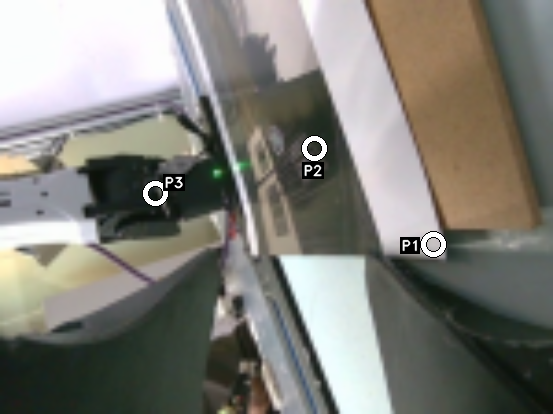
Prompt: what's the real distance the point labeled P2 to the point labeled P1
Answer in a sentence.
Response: Going straight from the point labeled P2 to the point labeled P1 covers 8.2 centimeters.

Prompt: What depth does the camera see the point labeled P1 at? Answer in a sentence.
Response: Seen from the camera, the point labeled P1 lies at a depth of 10.1 centimeters.

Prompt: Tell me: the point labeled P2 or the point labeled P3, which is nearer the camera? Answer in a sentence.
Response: Looking at the point labeled P2 and the point labeled P3, what sits nearer the lens is the point labeled P2.

